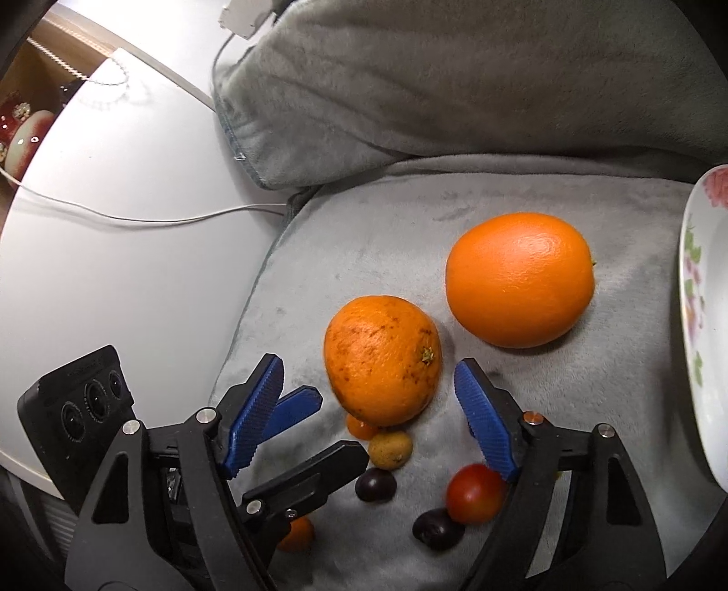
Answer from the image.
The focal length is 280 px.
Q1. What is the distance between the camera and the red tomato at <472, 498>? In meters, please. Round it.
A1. Roughly 0.09 metres

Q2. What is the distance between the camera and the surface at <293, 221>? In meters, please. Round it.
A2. Roughly 0.35 metres

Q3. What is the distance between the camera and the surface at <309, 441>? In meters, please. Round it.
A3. Roughly 0.19 metres

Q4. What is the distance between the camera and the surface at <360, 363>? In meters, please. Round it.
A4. Roughly 0.12 metres

